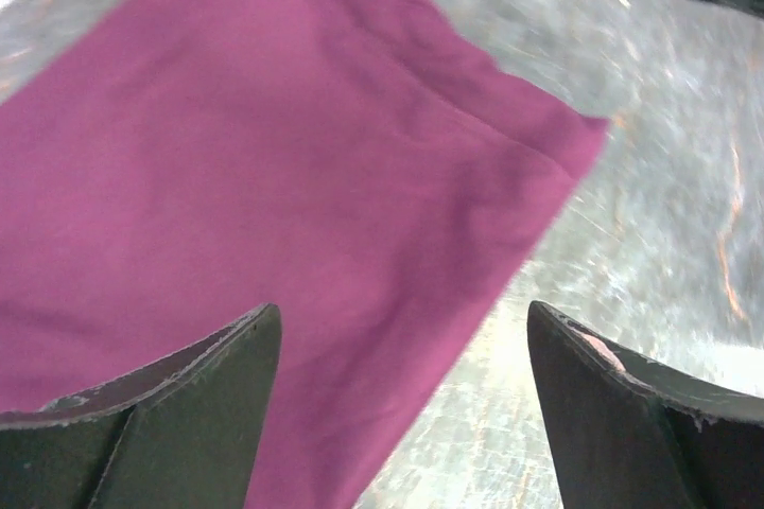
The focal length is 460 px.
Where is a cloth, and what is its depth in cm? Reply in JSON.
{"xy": [283, 153], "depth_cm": 30.4}
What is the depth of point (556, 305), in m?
0.394
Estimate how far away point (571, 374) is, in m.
0.108
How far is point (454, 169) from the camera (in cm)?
32.3
